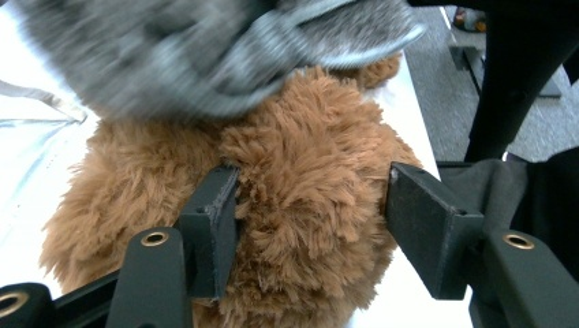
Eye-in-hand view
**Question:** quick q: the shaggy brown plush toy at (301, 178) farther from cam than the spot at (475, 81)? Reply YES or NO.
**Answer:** NO

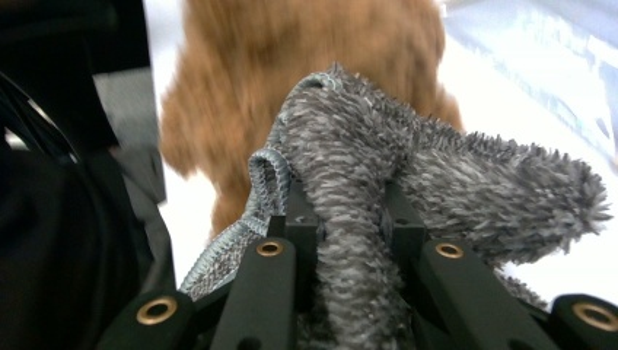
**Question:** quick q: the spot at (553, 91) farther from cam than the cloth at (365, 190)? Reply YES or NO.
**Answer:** YES

